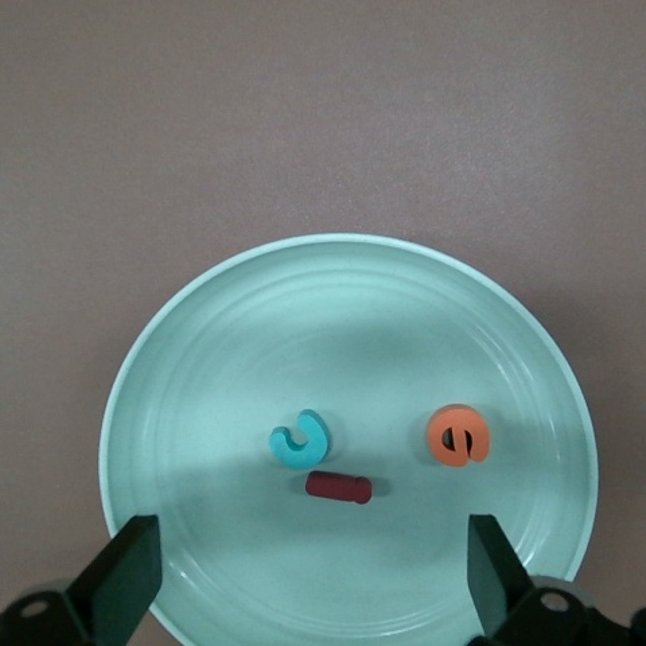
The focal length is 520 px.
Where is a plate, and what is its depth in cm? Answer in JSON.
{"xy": [366, 330], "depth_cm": 21.9}
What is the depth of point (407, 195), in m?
0.216
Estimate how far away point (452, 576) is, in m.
0.228
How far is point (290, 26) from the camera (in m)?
0.210
